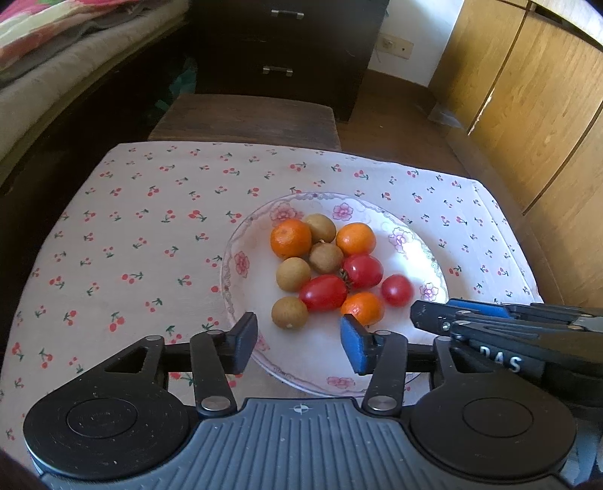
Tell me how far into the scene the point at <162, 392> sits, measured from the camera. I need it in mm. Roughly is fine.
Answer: 60
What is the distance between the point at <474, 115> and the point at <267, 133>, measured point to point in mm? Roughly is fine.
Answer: 911
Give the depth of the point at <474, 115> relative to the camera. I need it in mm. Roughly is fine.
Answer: 822
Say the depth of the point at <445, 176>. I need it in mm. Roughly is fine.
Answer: 373
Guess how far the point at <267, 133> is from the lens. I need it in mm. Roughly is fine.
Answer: 368
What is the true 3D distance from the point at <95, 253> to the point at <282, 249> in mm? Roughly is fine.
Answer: 176
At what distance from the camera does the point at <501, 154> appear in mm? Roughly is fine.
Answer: 715
